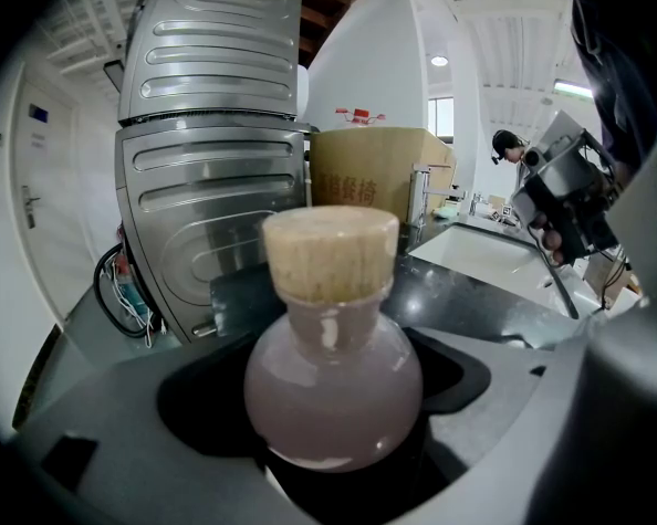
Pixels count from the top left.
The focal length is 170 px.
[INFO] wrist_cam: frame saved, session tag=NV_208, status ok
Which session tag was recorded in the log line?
NV_208
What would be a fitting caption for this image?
Round stoppered bottle near a sink
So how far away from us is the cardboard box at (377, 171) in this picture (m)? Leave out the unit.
0.511
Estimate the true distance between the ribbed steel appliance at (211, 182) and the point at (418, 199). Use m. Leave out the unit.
0.545
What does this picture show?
A round, pinkish bottle with a wooden stopper sits close to the camera, with ribbed metal panels, a cardboard box, a sink and a person in a dark cap behind it.
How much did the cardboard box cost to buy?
The photo can't tell us what the box cost.
